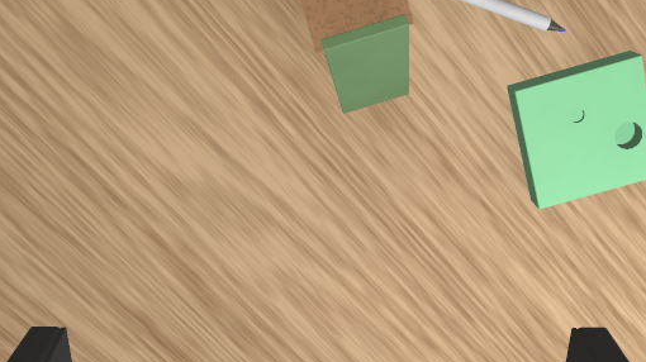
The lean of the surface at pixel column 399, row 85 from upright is 30 deg.
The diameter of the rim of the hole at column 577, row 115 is 10mm.
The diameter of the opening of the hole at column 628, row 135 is 19mm.
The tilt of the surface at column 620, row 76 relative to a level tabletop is 0 deg.
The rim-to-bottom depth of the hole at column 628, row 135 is 12mm.
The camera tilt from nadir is 18 deg.
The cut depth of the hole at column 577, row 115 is 3mm.
